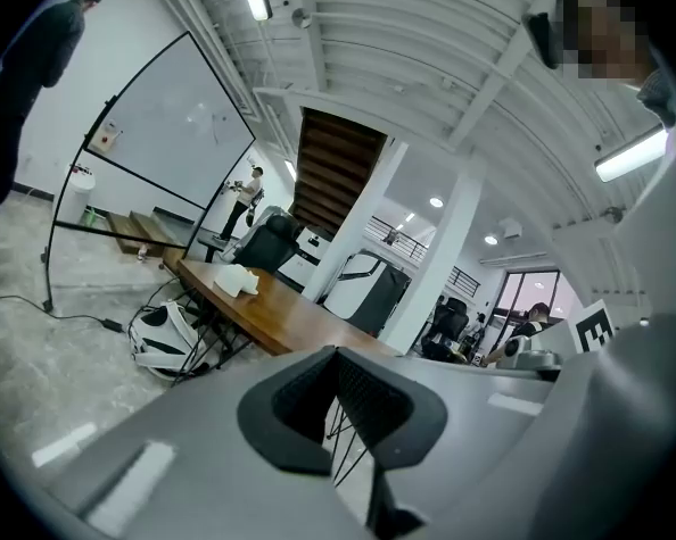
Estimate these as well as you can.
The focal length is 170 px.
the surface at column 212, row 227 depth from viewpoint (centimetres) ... 316.6
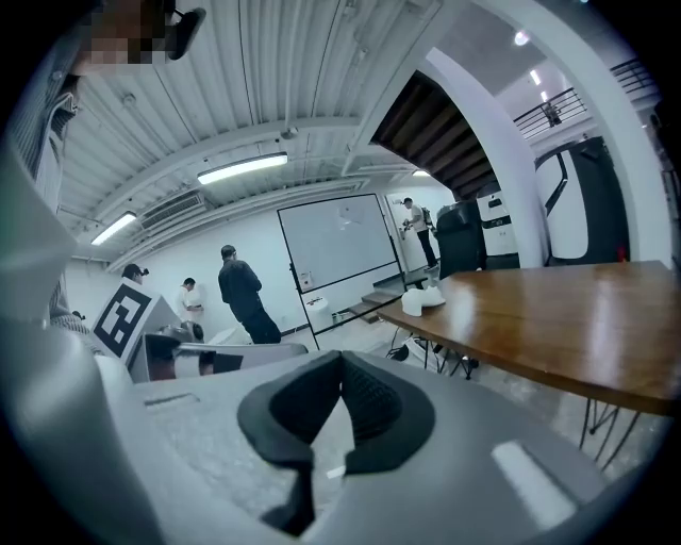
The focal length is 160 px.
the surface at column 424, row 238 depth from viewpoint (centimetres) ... 321.3
